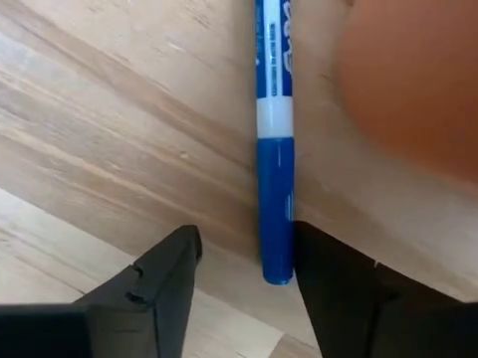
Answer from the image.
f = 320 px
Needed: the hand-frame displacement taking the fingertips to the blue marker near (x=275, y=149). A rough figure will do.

1 cm right; 3 cm up; 1 cm back

